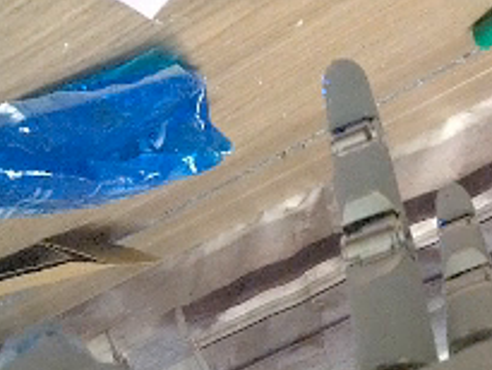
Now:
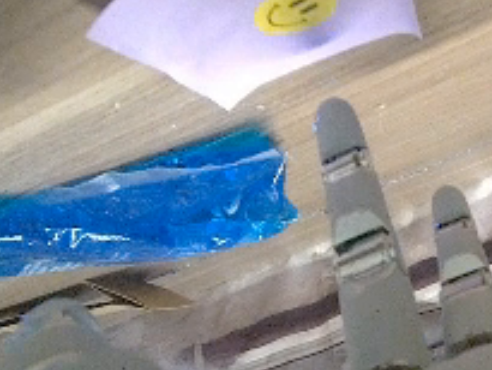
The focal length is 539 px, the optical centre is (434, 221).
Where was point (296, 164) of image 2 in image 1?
[224, 94]
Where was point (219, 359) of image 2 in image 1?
[201, 319]
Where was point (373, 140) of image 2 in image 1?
[305, 67]
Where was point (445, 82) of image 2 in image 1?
out of view
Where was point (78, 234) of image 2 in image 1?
out of view
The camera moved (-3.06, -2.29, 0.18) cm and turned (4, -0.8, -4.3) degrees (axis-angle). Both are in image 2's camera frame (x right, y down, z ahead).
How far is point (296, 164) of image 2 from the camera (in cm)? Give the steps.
Match in image 1: (224, 94)
Lens distortion: small, but non-square pixels can throw off triangulation
Depth ≈ 32.5 cm
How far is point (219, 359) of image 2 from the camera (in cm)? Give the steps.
Match in image 1: (201, 319)
Lens distortion: small, but non-square pixels can throw off triangulation
Depth ≈ 79.9 cm
